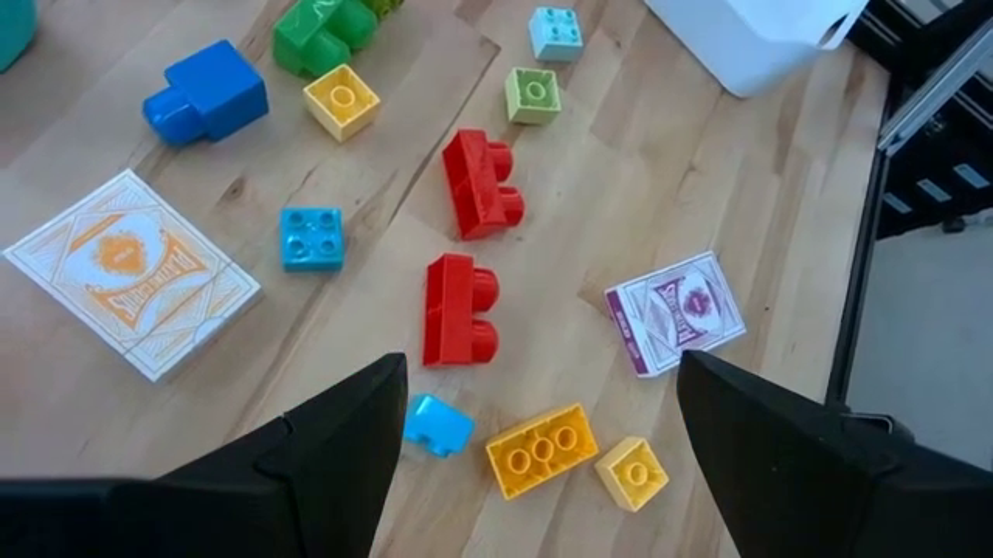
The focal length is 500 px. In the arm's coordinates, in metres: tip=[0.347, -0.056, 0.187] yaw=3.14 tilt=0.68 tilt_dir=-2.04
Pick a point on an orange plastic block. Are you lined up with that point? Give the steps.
Orange plastic block: at (546, 444)
Where the gripper would land, going straight down: (400, 397)
Gap right in the image ≈ 0.083 m
Gap up in the image ≈ -0.027 m
Image right, in the arm's axes = (cos(yaw), sin(yaw)) = (cos(3.14), sin(3.14)) = (-1.000, 0.002)
Image up, in the arm's axes = (-sin(yaw), cos(yaw)) = (-0.002, -1.000)
Move = gap right * image right + gap up * image up = 0.083 * (-1.000, 0.002) + (-0.027) * (-0.002, -1.000) = (-0.083, 0.027) m
New position = tip + move = (0.347, -0.056) + (-0.083, 0.027) = (0.264, -0.029) m
Length of the move = sqrt((-0.083)^2 + 0.027^2) = 0.087 m
Lined up (within 0.02 m)? 0.087 >= 0.02, so no
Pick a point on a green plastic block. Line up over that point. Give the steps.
Green plastic block: at (532, 87)
Where the gripper would land, going straight down: (400, 397)
Gap right in the image ≈ 0.078 m
Gap up in the image ≈ 0.211 m
Image right, in the arm's axes = (cos(yaw), sin(yaw)) = (cos(3.14), sin(3.14)) = (-1.000, 0.002)
Image up, in the arm's axes = (-sin(yaw), cos(yaw)) = (-0.002, -1.000)
Move = gap right * image right + gap up * image up = 0.078 * (-1.000, 0.002) + 0.211 * (-0.002, -1.000) = (-0.078, -0.211) m
New position = tip + move = (0.347, -0.056) + (-0.078, -0.211) = (0.269, -0.267) m
Length of the move = sqrt((-0.078)^2 + (-0.211)^2) = 0.225 m
Lined up already (within 0.02 m)? 0.225 >= 0.02, so no
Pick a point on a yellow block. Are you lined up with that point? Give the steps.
Yellow block: at (629, 470)
Where the gripper would land, going straight down: (400, 397)
Gap right in the image ≈ 0.138 m
Gap up in the image ≈ -0.044 m
Image right, in the arm's axes = (cos(yaw), sin(yaw)) = (cos(3.14), sin(3.14)) = (-1.000, 0.002)
Image up, in the arm's axes = (-sin(yaw), cos(yaw)) = (-0.002, -1.000)
Move = gap right * image right + gap up * image up = 0.138 * (-1.000, 0.002) + (-0.044) * (-0.002, -1.000) = (-0.138, 0.044) m
New position = tip + move = (0.347, -0.056) + (-0.138, 0.044) = (0.209, -0.012) m
Length of the move = sqrt((-0.138)^2 + 0.044^2) = 0.145 m
Lined up (within 0.02 m)? 0.145 >= 0.02, so no
